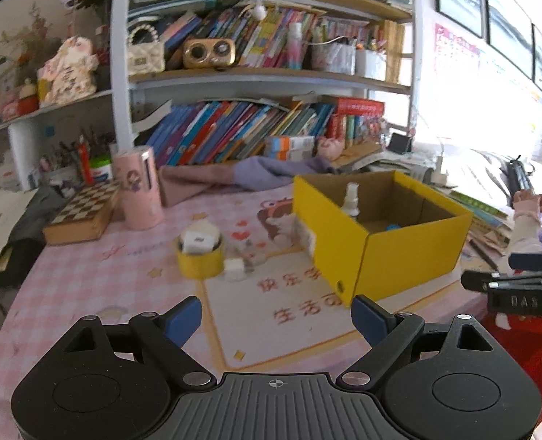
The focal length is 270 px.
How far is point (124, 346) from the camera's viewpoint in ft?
0.26

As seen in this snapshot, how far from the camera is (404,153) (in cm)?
82.5

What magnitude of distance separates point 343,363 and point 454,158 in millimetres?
1340

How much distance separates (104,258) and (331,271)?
0.40 metres

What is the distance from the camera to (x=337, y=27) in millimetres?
733

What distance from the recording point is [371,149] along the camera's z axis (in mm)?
797

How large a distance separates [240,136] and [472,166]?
49.66 inches

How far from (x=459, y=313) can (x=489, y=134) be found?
1.84 m

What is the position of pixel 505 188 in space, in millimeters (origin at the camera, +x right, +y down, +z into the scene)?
(1508, -230, 1257)

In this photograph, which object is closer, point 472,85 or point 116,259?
point 116,259

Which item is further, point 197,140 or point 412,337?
point 197,140

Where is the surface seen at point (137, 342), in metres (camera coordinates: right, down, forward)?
(-0.047, 0.041, 0.079)

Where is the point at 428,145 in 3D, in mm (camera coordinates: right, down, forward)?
(790, -390, 1173)

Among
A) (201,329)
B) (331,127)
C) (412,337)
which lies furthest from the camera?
(331,127)

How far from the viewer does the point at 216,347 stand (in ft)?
0.94

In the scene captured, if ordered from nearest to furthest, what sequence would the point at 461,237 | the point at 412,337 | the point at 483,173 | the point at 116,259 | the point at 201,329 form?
the point at 412,337, the point at 201,329, the point at 461,237, the point at 116,259, the point at 483,173

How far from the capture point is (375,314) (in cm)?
10.6

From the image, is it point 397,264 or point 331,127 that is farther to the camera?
point 331,127

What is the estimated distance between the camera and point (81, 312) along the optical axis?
12.25 inches

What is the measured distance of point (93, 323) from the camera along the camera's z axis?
0.08 metres

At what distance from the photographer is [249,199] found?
26.35 inches

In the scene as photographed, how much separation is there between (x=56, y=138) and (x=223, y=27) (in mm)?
716

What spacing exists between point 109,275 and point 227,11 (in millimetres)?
745
